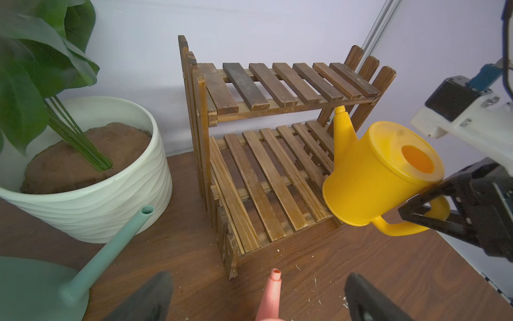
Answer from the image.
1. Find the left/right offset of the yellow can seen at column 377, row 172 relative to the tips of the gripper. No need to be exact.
Right 15cm
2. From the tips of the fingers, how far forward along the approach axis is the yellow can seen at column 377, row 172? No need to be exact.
13cm
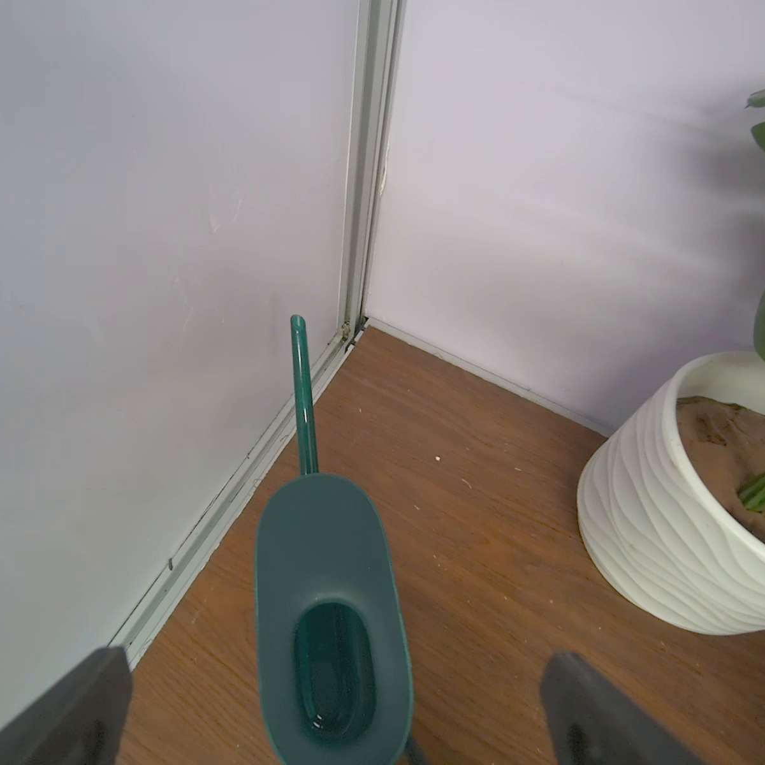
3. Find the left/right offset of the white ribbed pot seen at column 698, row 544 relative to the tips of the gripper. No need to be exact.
Right 27cm
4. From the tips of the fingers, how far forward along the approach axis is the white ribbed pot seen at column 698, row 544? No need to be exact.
18cm
